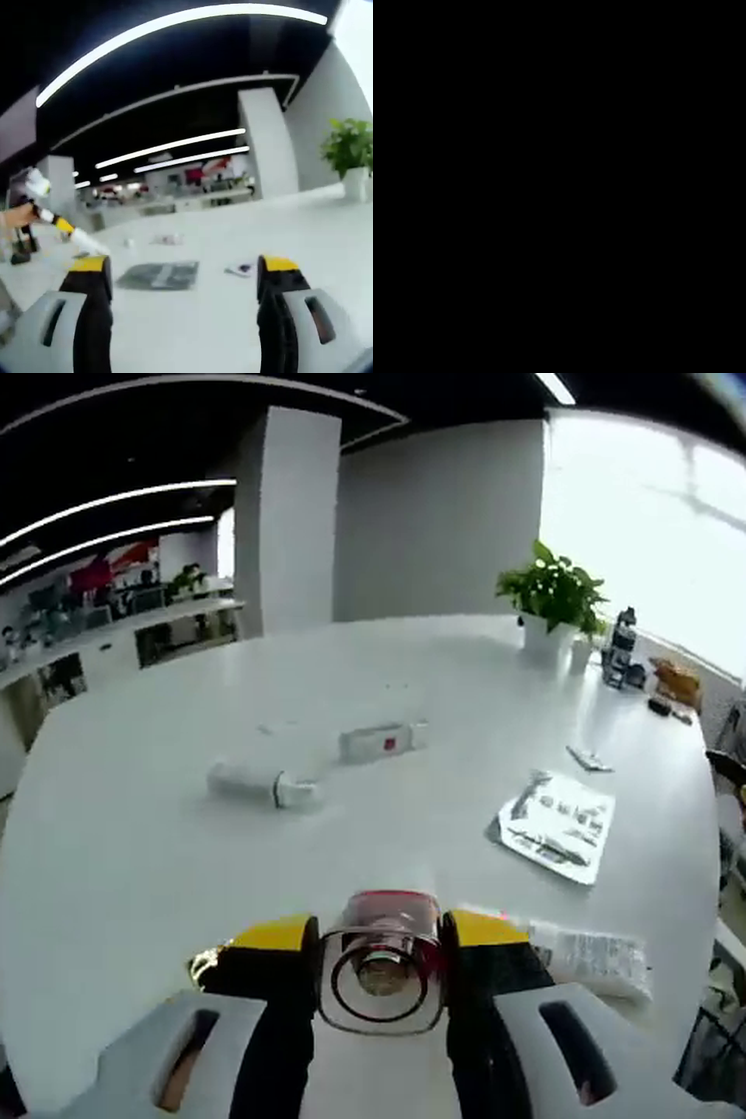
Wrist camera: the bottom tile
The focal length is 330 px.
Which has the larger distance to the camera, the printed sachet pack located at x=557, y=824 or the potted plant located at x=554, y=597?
Looks like the potted plant.
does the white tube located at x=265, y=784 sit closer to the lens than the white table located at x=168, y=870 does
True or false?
false
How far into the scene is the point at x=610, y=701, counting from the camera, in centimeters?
Maybe 65.0cm.
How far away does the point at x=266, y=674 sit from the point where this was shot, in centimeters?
The camera is 65.8cm from the point at x=266, y=674.
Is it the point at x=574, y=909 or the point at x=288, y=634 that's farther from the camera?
I'd go with the point at x=288, y=634.
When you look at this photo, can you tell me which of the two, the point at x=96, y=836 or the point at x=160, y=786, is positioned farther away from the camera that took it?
I think the point at x=160, y=786.
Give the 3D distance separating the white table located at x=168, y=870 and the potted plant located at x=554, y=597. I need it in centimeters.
My estimate is 105.4cm.
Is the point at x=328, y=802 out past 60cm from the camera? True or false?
false
